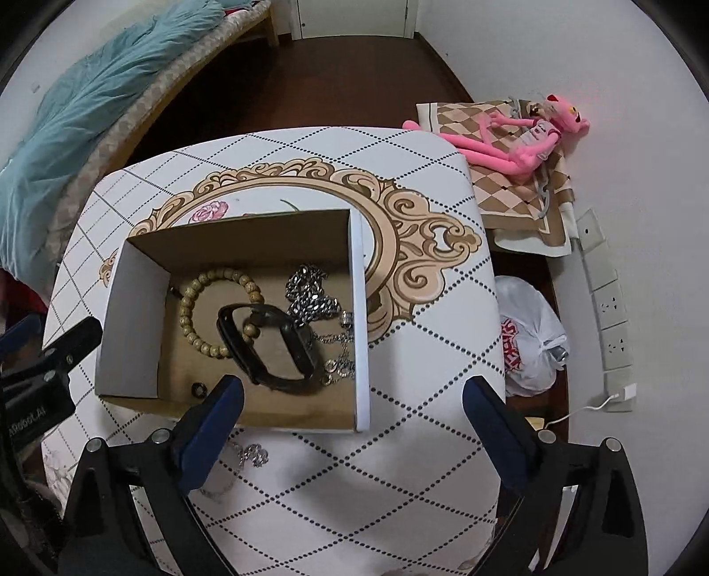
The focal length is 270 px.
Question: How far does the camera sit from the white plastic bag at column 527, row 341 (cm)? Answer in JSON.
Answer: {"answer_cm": 45.4}

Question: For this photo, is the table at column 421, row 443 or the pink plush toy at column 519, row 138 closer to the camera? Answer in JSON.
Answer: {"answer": "table"}

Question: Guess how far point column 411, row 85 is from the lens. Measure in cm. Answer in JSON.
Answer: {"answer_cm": 104.2}

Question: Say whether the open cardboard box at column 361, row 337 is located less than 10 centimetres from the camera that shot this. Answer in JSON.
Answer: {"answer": false}

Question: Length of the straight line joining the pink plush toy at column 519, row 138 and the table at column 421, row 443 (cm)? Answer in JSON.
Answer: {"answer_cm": 67.5}

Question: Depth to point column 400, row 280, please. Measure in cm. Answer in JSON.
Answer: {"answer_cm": 21.3}

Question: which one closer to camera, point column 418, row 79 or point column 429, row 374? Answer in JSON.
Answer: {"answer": "point column 429, row 374"}

